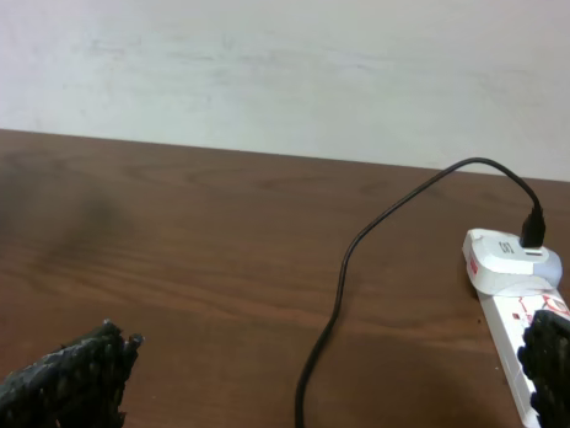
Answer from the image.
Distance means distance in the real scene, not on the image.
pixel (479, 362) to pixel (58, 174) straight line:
22.0 inches
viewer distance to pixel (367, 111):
22.5 inches
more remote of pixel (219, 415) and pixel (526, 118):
pixel (526, 118)
